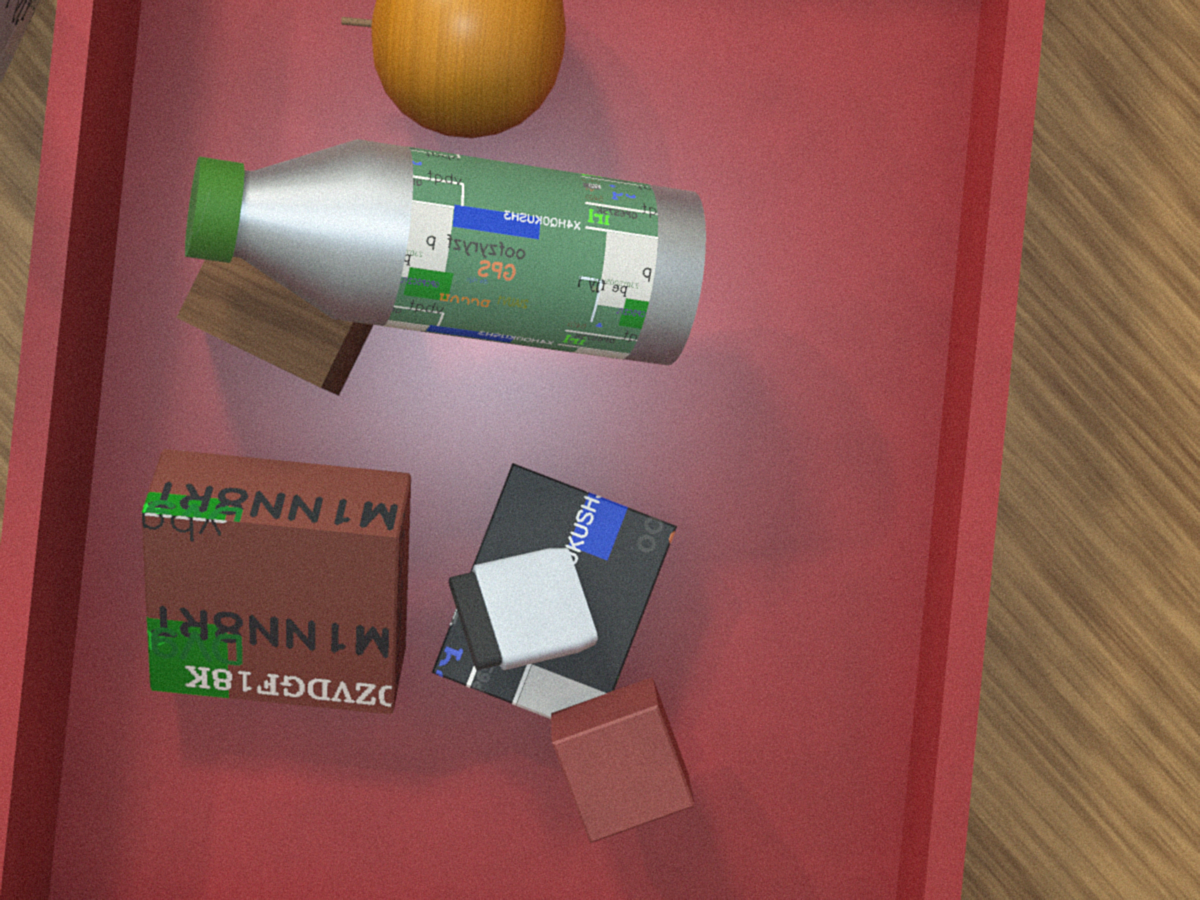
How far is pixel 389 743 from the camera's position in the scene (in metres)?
0.860

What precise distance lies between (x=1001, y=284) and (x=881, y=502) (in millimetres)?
102

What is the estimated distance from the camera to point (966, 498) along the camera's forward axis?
0.789 meters

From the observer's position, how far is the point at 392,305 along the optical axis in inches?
30.28

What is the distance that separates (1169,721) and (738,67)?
10.21 inches

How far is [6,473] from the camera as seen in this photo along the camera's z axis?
2.845ft

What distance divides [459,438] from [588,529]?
61 millimetres

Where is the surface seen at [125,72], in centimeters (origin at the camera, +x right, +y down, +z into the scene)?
(-15.5, -12.4, 85.3)

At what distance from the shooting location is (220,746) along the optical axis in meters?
0.861

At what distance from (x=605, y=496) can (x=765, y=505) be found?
2.09 inches

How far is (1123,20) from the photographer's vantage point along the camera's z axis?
2.847ft

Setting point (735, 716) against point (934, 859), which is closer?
point (934, 859)

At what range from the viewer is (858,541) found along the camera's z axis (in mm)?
861

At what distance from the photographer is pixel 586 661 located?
83.0 cm

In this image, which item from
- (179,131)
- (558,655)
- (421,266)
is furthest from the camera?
(179,131)

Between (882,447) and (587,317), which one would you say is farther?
(882,447)

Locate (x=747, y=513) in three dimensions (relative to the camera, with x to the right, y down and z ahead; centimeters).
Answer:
(4.9, 2.1, 86.1)
